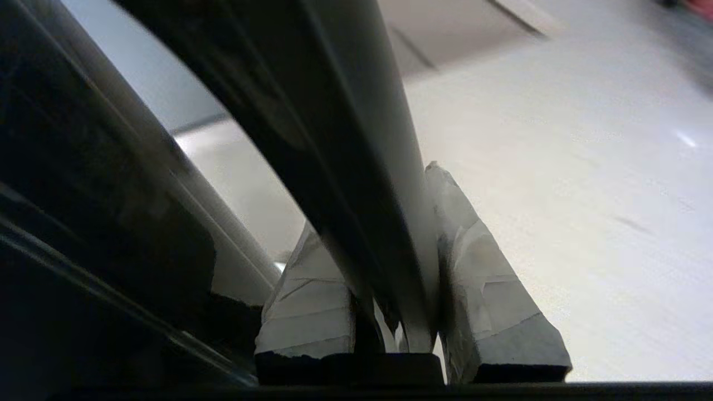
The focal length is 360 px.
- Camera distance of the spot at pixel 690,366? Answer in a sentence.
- In this image, the depth of the spot at pixel 690,366 is roughly 369 mm.
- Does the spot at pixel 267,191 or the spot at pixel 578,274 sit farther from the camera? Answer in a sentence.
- Of the spot at pixel 267,191 and the spot at pixel 578,274, the one sitting further away is the spot at pixel 267,191.
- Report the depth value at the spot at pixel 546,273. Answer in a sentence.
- In camera coordinates, the spot at pixel 546,273 has a depth of 432 mm.
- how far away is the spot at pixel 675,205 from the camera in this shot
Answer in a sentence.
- Looking through the camera, the spot at pixel 675,205 is about 479 mm away.
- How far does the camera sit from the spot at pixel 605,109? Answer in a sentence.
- The spot at pixel 605,109 sits 587 mm from the camera.
